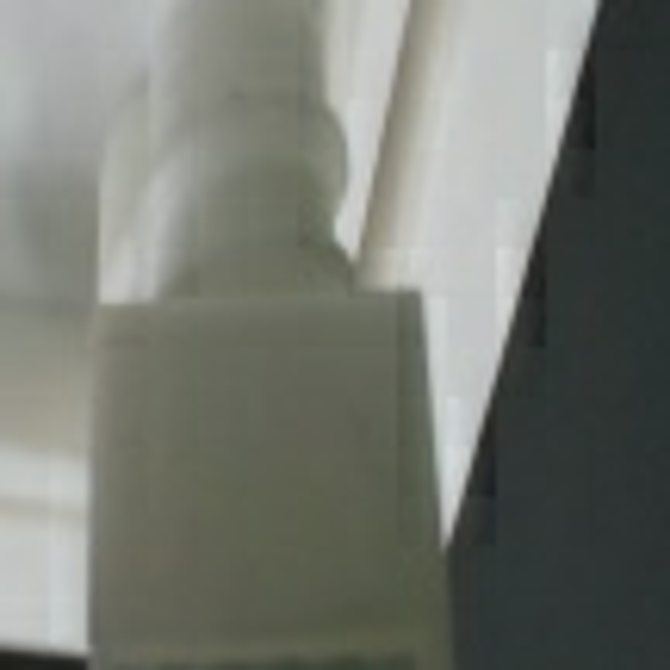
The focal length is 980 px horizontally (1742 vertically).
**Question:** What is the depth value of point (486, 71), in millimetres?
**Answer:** I'd say 155 millimetres.

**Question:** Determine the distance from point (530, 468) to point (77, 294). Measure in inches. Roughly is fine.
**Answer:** Looks like 4 inches.

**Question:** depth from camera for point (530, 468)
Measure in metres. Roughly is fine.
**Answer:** Looks like 0.23 metres.

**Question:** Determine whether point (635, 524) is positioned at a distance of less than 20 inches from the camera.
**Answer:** Yes

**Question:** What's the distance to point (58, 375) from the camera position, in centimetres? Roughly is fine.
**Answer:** I'd estimate 19 centimetres.

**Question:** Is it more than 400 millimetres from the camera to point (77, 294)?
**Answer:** No

